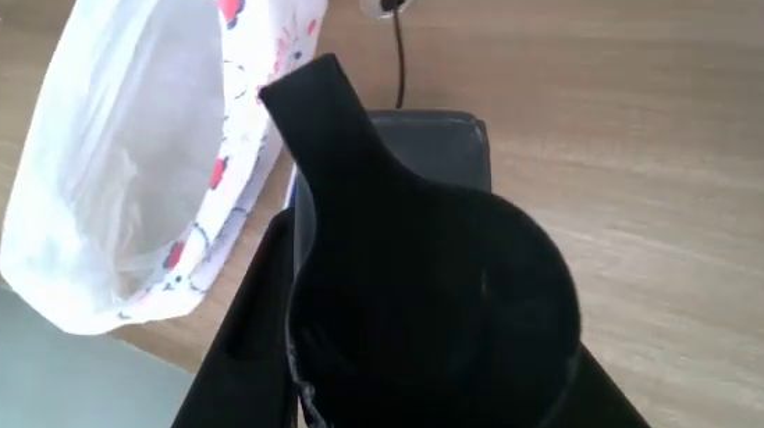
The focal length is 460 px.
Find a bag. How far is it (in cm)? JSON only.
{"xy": [150, 127], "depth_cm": 46.3}
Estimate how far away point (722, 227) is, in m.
0.295
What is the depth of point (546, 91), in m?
0.360
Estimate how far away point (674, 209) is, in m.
0.307
